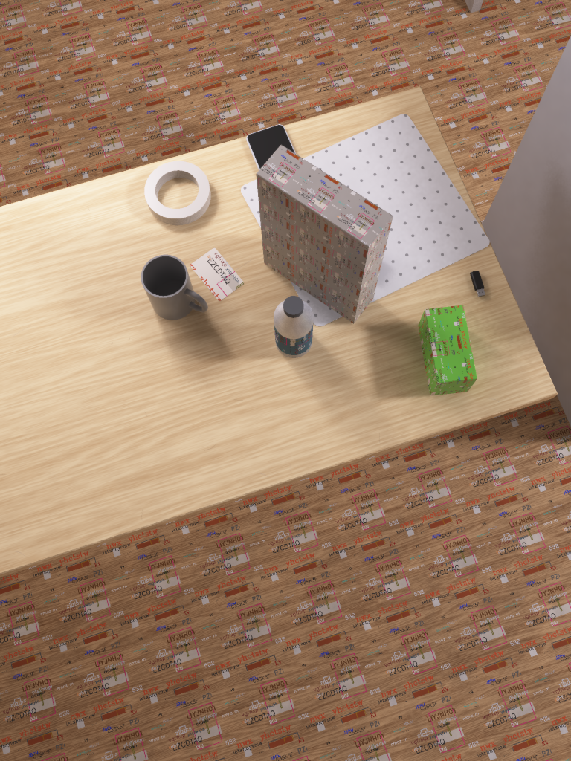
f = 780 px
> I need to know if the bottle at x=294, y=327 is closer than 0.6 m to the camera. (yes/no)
no
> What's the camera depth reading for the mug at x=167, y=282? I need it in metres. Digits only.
1.32
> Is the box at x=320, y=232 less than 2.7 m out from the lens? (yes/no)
yes
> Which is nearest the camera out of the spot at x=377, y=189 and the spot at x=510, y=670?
spot at x=377, y=189
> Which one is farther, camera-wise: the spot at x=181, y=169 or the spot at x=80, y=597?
spot at x=80, y=597
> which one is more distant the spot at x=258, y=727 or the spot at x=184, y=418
spot at x=258, y=727
